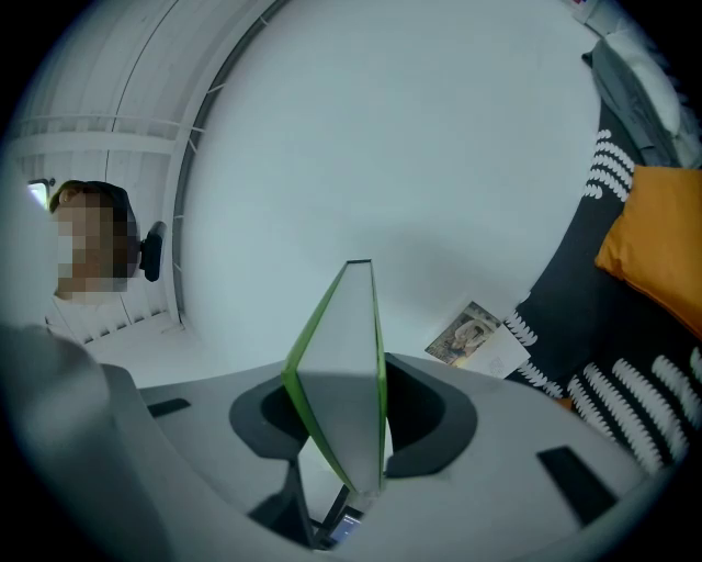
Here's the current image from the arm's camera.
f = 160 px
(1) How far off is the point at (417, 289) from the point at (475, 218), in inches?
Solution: 11
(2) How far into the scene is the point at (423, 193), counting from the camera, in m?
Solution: 0.46
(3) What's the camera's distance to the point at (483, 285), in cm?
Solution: 42
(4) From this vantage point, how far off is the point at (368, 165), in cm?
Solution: 50
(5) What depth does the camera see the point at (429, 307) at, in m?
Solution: 0.49
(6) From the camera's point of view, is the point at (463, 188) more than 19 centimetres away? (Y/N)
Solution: Y.
